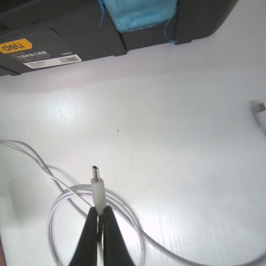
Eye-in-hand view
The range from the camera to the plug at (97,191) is 3.0 inches.
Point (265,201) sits 6.8 inches from the camera.
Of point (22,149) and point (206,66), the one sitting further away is point (22,149).
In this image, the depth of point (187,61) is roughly 7.4 inches.
